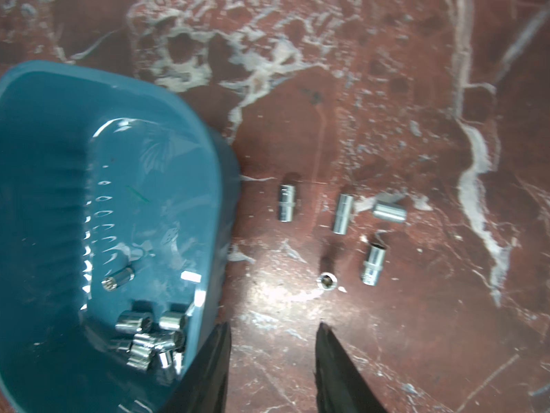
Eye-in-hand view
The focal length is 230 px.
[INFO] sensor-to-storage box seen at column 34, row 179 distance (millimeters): 171
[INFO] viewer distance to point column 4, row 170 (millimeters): 154
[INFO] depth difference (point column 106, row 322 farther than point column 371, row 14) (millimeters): 82
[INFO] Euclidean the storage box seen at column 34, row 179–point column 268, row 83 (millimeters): 189
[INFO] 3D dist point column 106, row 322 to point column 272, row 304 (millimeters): 174
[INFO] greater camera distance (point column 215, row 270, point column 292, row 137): point column 292, row 137
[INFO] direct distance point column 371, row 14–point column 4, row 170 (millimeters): 263
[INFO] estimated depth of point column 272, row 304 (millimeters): 193
